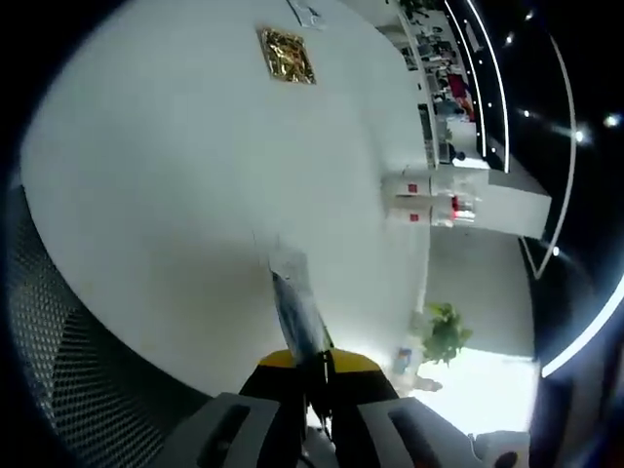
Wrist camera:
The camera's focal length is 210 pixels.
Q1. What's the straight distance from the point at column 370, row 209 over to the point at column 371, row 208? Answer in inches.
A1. Around 0.4 inches, point to point.

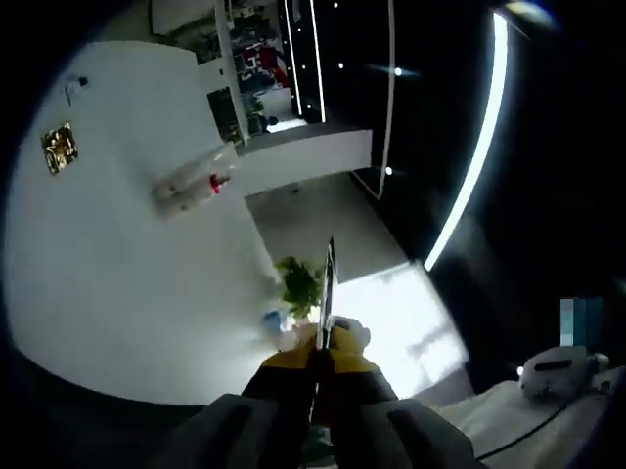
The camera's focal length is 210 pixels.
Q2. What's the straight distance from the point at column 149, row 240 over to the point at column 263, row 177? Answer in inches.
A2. Around 107.3 inches, point to point.

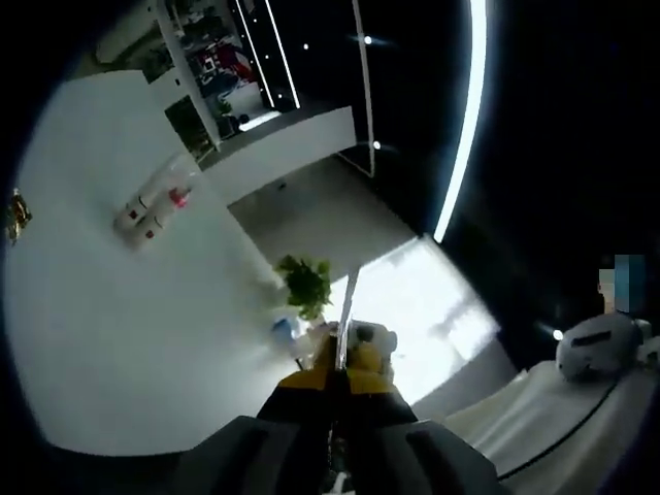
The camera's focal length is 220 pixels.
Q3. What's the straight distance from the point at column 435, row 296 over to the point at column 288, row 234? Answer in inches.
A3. Around 84.3 inches, point to point.

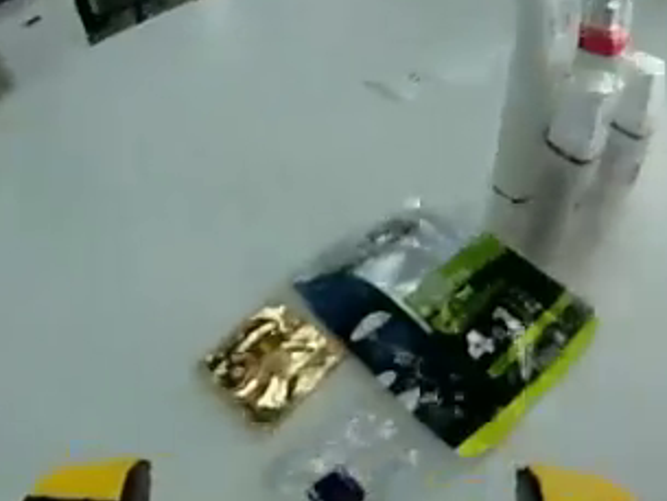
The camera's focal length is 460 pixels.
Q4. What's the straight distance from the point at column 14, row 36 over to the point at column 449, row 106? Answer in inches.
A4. Around 77.8 inches, point to point.

